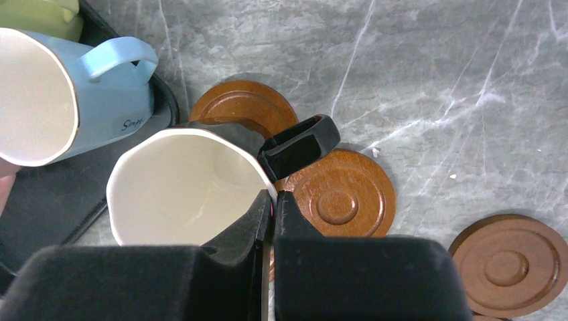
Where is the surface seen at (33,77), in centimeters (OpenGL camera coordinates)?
(-15.7, 5.0, -17.6)

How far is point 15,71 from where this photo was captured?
17.5 centimetres

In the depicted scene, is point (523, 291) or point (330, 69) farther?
point (523, 291)

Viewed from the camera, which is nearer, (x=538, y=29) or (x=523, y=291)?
(x=538, y=29)

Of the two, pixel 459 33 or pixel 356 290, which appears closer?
pixel 356 290

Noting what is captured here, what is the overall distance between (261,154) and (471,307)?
0.295m

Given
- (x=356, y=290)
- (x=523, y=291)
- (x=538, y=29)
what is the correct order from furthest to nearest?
(x=523, y=291), (x=538, y=29), (x=356, y=290)

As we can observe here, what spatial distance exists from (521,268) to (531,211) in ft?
0.191

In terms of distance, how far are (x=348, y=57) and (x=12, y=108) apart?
0.246 m

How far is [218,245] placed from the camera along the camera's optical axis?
77 millimetres

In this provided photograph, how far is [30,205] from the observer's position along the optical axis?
0.330m

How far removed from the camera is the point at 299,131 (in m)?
0.151

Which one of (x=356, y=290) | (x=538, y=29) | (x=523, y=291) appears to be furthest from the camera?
(x=523, y=291)

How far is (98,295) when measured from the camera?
0.030 meters

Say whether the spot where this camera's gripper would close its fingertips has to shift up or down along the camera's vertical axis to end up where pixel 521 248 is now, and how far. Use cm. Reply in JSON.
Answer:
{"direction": "down", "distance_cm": 6.7}

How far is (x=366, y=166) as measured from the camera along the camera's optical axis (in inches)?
10.58

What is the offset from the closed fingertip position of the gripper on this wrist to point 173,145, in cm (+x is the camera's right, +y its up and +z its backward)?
(-5.4, 2.6, -0.1)

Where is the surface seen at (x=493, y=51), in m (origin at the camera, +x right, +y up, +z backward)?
(0.173, 0.092, -0.243)

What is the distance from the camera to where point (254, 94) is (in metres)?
0.263

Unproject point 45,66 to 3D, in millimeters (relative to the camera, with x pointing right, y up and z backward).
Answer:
(-147, 56, -173)

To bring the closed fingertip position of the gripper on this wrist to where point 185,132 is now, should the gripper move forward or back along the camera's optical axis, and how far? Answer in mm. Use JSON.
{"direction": "back", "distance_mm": 19}

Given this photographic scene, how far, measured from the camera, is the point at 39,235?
1.112 ft

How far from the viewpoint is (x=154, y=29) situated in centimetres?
26.8

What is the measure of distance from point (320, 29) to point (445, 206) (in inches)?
8.06

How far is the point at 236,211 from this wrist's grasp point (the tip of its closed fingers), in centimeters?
5.2
